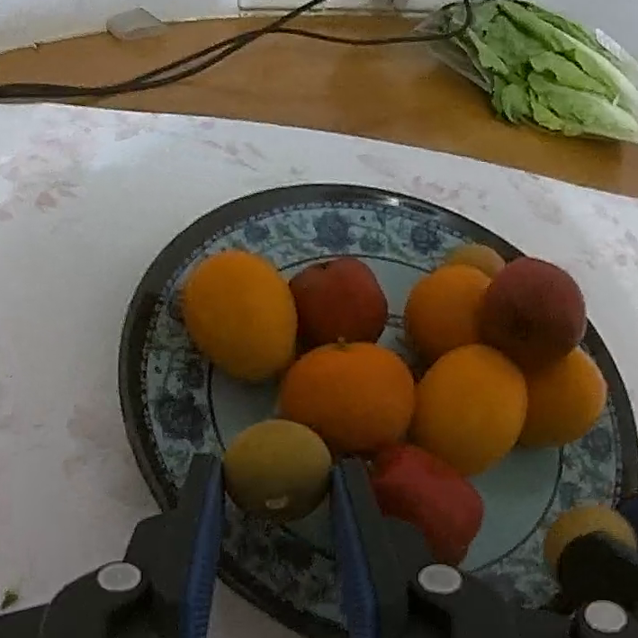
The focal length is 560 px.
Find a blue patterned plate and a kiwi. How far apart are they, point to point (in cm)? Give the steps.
Blue patterned plate: pixel (182, 405), depth ~ 15.2 cm
Kiwi: pixel (276, 462), depth ~ 11.6 cm
Difference in the image plane ~ 2.7 cm
Depth difference = 15.2 - 11.6 = 3.6 cm
Total distance = sqrt(difference in the image plane**2 + depth difference**2) = sqrt(2.7**2 + 3.6**2) = 4.5 cm
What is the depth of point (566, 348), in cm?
14.1
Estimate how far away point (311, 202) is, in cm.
21.2
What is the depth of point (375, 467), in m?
0.132
